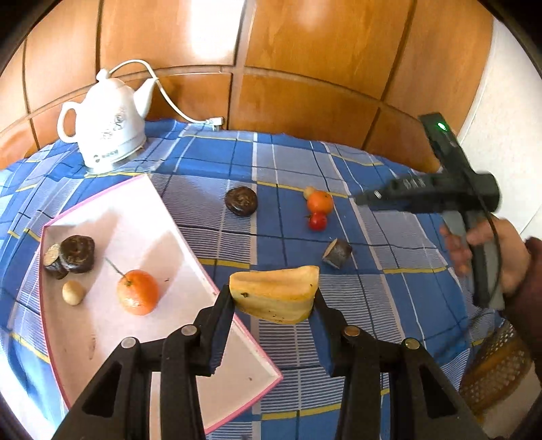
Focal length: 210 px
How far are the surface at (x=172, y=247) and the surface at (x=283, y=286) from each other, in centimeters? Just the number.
16.4

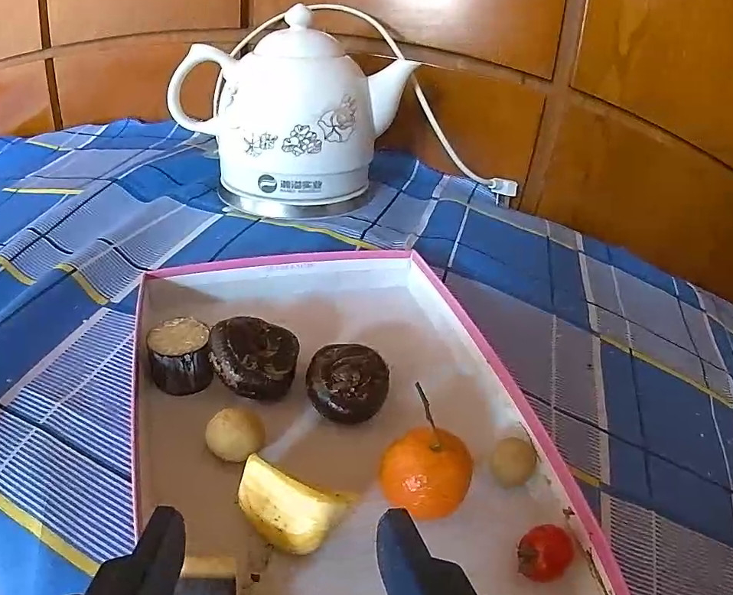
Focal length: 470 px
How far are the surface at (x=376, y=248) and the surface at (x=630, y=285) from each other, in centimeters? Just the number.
28.3

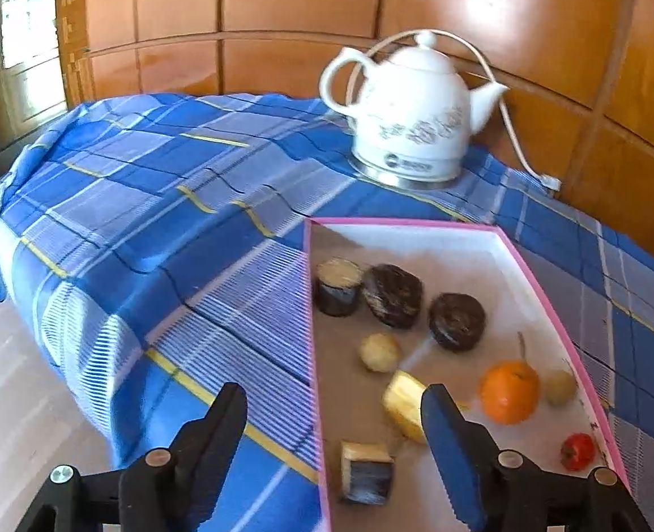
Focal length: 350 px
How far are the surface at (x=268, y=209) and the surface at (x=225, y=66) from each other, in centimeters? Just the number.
57.7

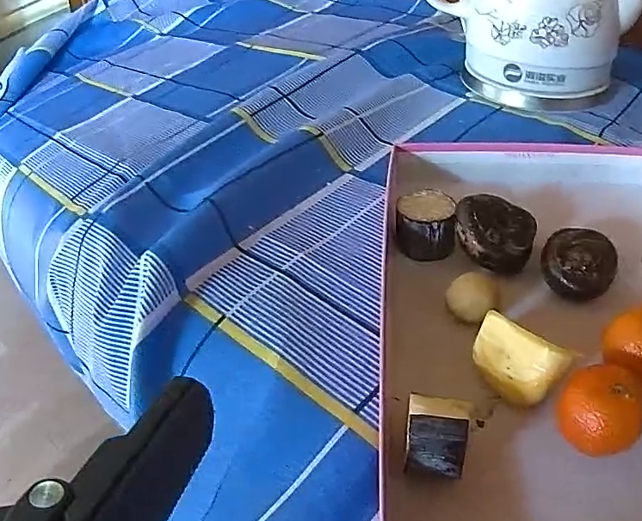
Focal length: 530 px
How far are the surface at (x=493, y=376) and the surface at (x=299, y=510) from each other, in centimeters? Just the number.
10.4

